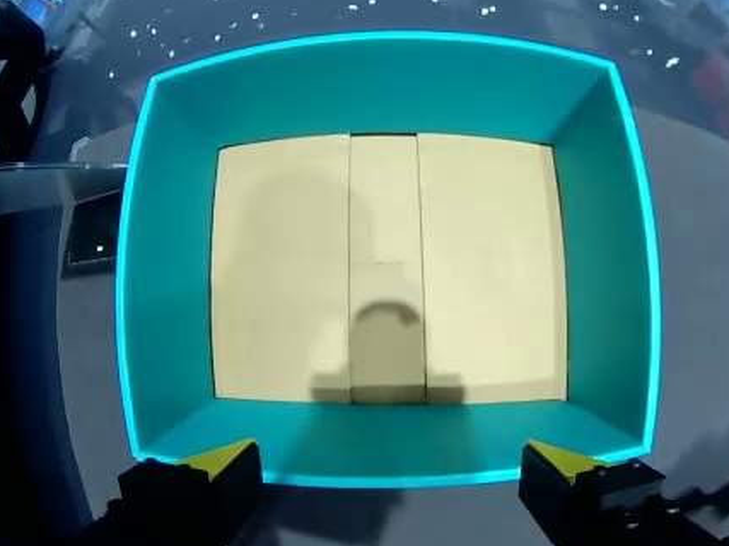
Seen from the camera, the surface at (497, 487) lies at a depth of 30.4 cm.
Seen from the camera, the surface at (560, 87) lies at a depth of 23.9 cm.
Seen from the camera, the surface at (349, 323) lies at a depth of 33.0 cm.
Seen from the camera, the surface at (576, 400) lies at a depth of 28.3 cm.
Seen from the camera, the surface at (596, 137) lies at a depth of 23.9 cm.
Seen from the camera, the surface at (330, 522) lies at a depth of 31.4 cm.
